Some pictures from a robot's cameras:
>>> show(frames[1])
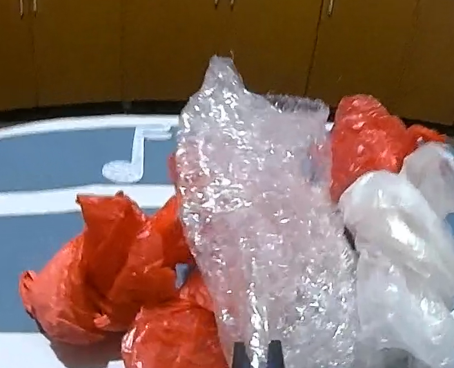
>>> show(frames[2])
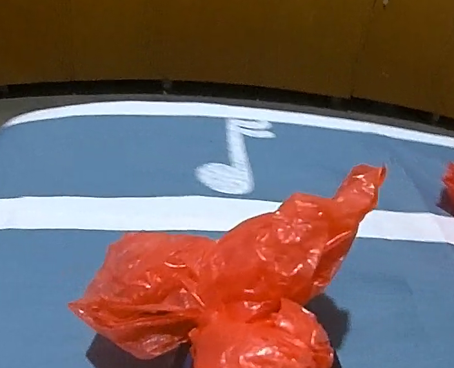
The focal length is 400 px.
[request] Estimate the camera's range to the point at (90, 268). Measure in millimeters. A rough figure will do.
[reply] 181
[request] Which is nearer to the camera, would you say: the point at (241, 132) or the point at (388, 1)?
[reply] point at (241, 132)
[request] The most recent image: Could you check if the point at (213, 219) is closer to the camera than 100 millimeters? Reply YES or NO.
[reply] NO
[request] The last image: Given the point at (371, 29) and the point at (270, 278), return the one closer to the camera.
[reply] point at (270, 278)
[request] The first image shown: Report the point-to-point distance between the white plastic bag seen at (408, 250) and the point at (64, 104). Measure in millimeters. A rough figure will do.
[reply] 1642
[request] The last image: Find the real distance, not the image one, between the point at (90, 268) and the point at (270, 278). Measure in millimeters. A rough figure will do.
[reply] 113
